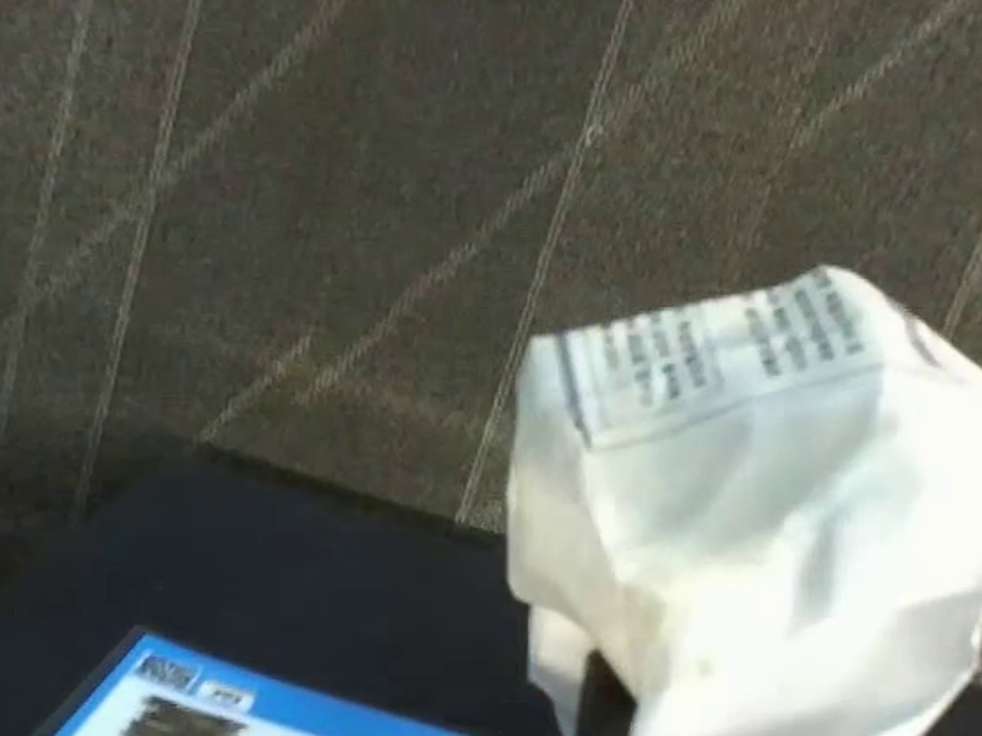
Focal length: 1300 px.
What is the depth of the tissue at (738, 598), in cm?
13.6
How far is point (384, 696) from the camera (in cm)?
66.0
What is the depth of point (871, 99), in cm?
96.3
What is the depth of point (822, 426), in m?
0.130
